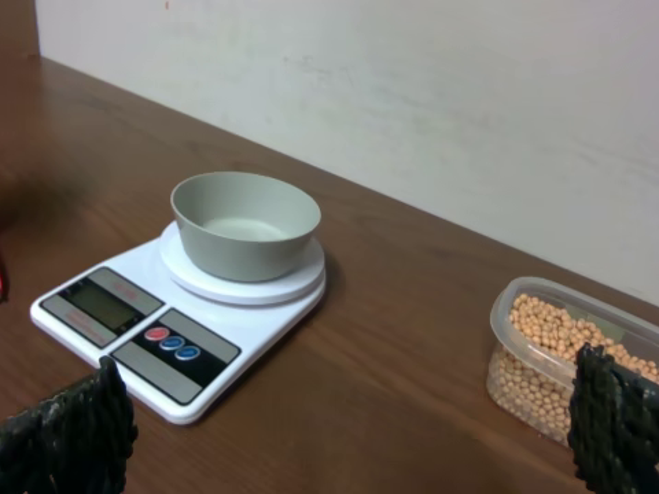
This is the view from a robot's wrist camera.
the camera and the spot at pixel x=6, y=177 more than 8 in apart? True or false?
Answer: true
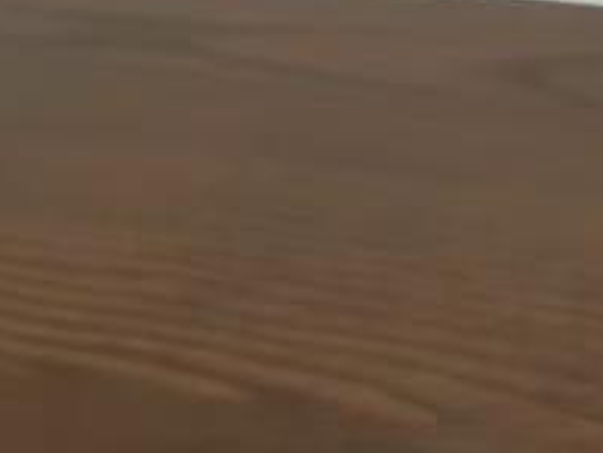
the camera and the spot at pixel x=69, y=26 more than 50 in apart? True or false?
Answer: false
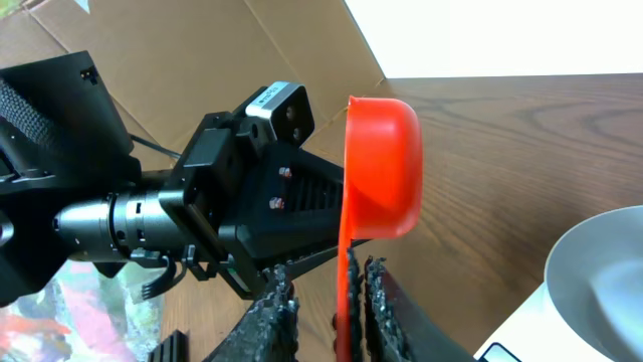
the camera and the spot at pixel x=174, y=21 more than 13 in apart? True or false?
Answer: true
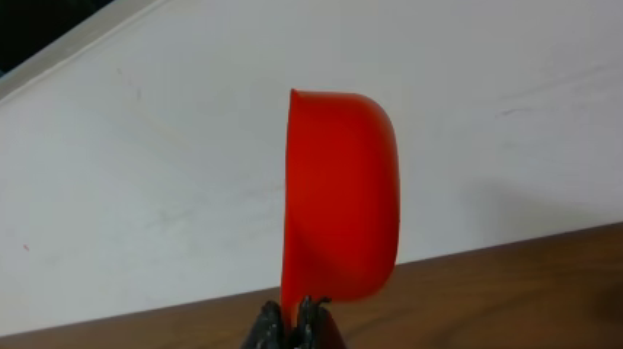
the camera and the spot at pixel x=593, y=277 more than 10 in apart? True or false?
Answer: true
